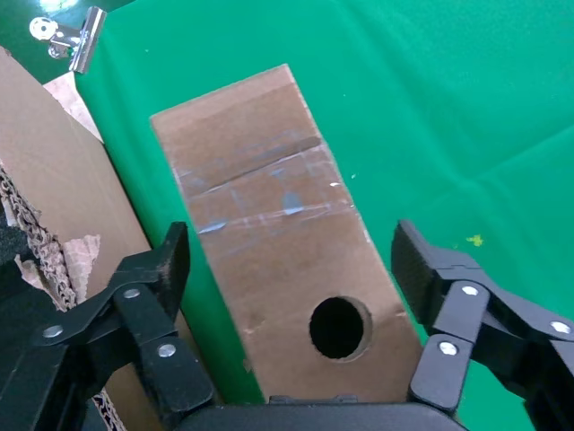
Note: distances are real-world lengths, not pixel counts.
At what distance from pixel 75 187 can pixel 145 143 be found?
0.472ft

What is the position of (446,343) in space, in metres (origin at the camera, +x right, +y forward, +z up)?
(0.037, 0.092, -0.030)

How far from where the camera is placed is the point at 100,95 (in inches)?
14.21

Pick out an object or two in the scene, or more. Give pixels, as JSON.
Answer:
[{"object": "cardboard box", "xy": [270, 180]}]

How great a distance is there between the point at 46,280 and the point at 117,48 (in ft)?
0.973

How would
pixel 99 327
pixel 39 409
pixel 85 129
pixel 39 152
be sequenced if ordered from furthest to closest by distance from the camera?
pixel 85 129 > pixel 39 152 > pixel 99 327 > pixel 39 409

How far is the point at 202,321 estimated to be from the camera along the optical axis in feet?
1.138

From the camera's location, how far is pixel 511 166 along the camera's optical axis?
1.291 ft

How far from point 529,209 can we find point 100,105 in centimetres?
42.5

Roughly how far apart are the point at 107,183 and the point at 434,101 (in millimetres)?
314

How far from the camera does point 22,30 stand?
35.9 centimetres

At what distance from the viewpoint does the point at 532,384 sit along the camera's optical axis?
0.104m

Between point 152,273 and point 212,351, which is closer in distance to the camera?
point 152,273

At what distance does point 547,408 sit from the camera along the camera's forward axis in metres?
0.096

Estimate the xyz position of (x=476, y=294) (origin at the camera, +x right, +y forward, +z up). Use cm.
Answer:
(5.3, 11.3, -2.3)

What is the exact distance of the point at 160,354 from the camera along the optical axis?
0.088 metres

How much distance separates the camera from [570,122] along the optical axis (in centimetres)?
40.4

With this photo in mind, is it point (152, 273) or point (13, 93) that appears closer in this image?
point (152, 273)
